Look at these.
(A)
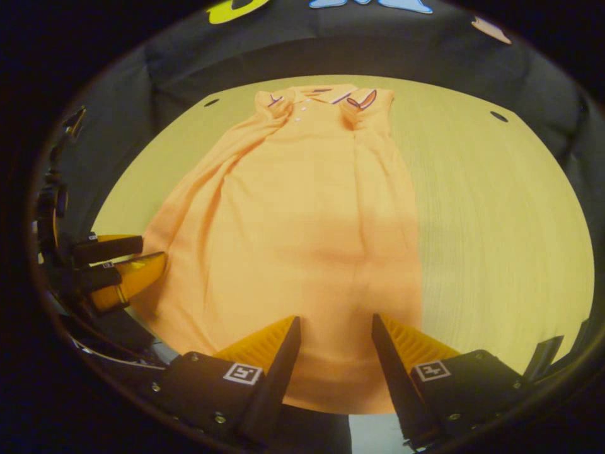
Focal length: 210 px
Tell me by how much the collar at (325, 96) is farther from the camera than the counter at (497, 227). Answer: 19.2 cm
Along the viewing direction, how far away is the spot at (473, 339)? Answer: 9.7 cm
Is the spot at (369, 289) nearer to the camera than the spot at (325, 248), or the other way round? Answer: the spot at (369, 289)
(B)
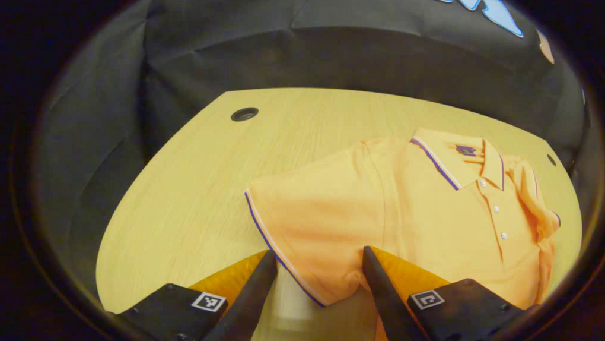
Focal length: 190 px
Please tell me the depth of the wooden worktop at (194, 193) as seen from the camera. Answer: 21.9 cm
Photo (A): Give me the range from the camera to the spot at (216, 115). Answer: 40.3 cm
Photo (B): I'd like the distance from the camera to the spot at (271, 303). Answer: 12.2 cm
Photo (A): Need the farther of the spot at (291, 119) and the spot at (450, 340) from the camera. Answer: the spot at (291, 119)
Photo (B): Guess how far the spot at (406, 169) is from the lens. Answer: 21.4 cm
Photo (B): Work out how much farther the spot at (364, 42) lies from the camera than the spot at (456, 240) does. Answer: 21.0 cm
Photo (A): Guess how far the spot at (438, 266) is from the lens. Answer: 14.0 cm
